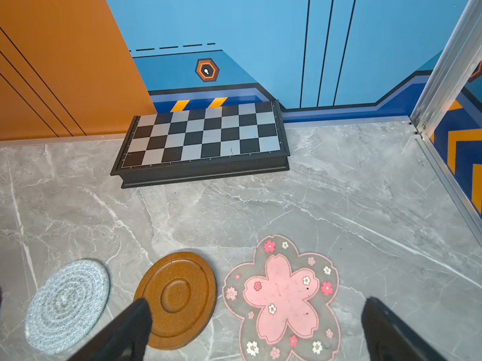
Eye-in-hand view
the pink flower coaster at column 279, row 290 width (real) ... 14 cm.
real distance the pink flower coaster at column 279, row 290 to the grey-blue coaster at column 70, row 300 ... 28 cm.
